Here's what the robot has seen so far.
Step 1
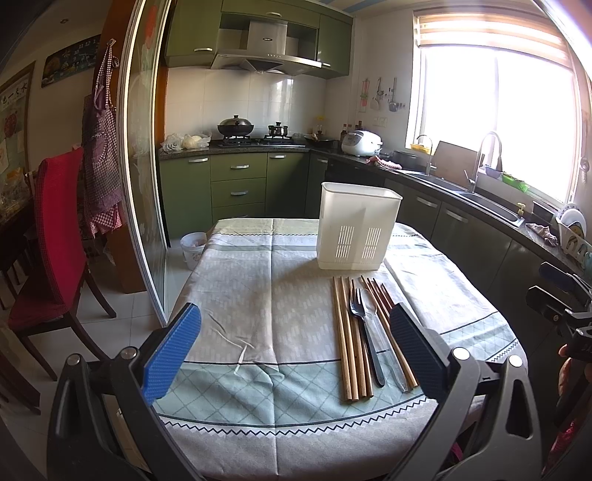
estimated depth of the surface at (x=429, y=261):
0.484 metres
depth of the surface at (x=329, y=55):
1.604 metres
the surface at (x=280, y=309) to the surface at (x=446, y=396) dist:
0.301 metres
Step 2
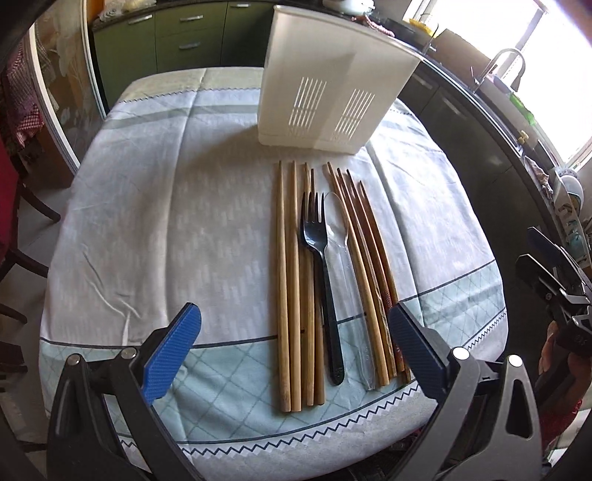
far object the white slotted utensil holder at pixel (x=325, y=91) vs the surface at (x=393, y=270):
the surface at (x=393, y=270)
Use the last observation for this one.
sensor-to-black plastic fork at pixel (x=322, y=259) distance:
0.190 metres
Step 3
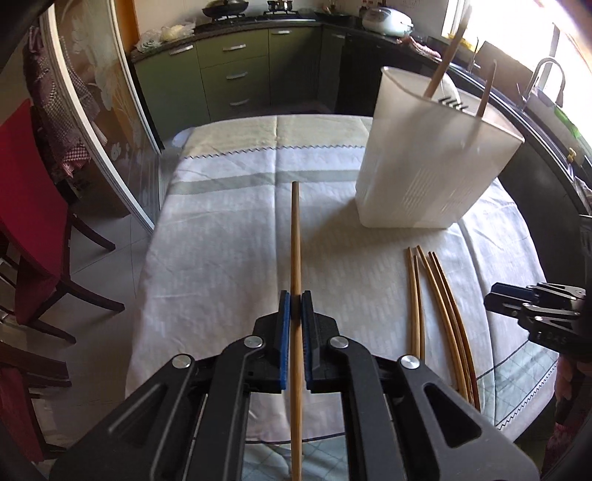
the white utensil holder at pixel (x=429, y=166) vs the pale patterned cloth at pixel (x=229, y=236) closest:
the white utensil holder
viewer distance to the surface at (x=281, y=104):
1.530 metres
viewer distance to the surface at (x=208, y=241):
0.226 metres
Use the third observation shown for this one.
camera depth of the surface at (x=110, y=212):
1.111 metres
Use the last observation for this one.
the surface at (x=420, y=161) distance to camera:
0.148 metres
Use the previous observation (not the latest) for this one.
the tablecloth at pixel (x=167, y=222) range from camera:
0.180 metres
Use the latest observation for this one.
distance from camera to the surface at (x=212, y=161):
0.289 metres
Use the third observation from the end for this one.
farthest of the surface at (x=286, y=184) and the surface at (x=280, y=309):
the surface at (x=286, y=184)
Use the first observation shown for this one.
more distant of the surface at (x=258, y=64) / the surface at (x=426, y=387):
the surface at (x=258, y=64)
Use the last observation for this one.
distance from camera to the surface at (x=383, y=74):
0.124 metres
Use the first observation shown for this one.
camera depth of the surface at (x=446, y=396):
0.045 metres
